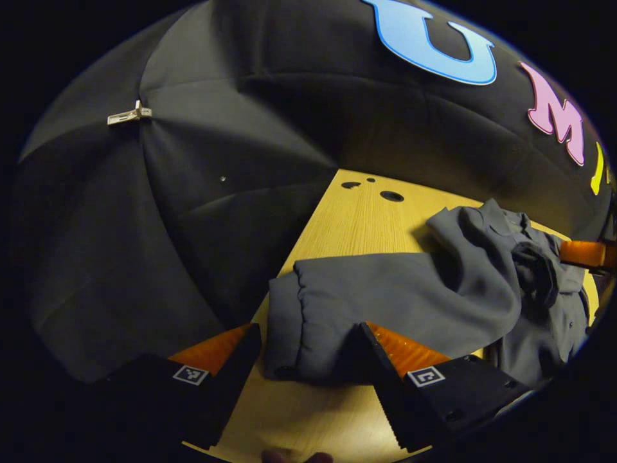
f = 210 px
Input: How much extra depth does the spot at (256, 121) have over the spot at (323, 282)?
Options: 35.5 cm | 21.0 cm
Output: 21.0 cm
Input: i need the depth for the spot at (301, 368)
Options: 11.6 cm | 46.8 cm | 5.8 cm | 23.3 cm
Output: 11.6 cm
Input: does the spot at (189, 162) sit further than 60 cm away from the lens
Options: No | Yes
Output: No
